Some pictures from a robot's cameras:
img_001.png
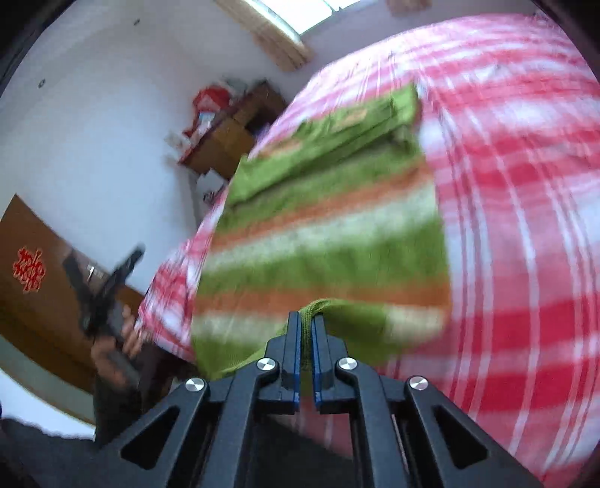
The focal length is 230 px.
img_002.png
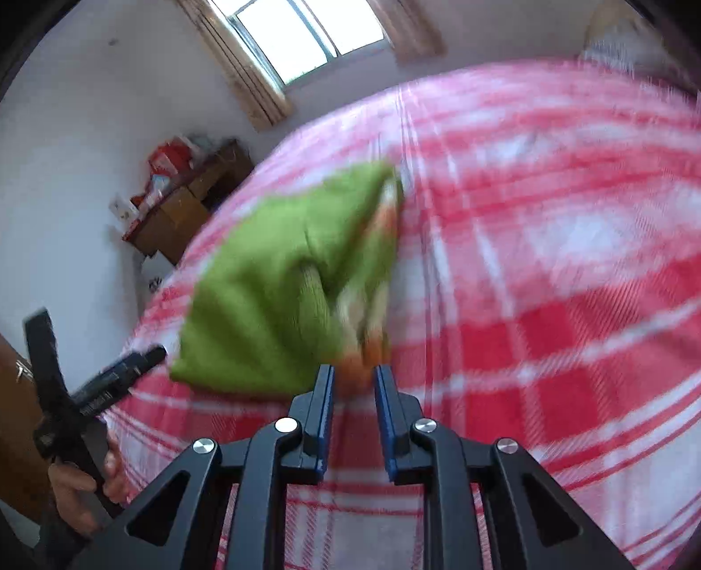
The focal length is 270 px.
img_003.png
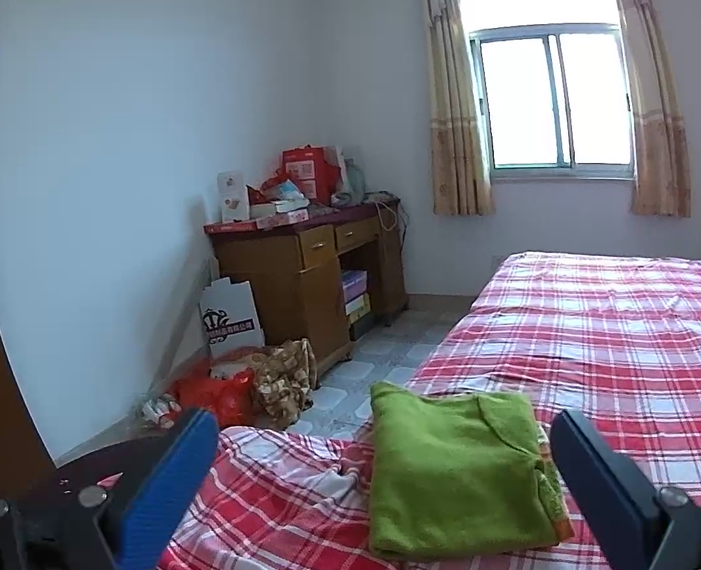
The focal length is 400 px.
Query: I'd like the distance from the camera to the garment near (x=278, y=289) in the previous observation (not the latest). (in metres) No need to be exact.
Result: 0.17 metres.
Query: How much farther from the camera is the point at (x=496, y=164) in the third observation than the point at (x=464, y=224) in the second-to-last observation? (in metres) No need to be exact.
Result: 2.16 metres.
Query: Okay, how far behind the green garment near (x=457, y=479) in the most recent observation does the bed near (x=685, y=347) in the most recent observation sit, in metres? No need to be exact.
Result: 0.23 metres.
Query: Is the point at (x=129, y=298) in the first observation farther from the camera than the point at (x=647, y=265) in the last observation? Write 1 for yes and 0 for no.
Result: 1
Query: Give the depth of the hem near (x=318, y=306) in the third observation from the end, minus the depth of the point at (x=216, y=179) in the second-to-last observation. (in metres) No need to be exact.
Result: -1.72 metres.
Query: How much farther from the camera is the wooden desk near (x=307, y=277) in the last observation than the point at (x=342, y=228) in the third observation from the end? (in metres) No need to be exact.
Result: 1.59 metres.
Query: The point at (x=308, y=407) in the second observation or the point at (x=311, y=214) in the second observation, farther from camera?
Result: The point at (x=311, y=214) in the second observation.
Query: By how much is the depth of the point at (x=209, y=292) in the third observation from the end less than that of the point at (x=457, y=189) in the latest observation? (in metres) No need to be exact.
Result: 1.96 metres.
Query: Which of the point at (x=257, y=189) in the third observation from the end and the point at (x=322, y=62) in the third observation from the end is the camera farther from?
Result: The point at (x=322, y=62) in the third observation from the end.
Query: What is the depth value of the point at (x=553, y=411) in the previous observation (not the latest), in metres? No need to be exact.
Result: 0.09 metres.
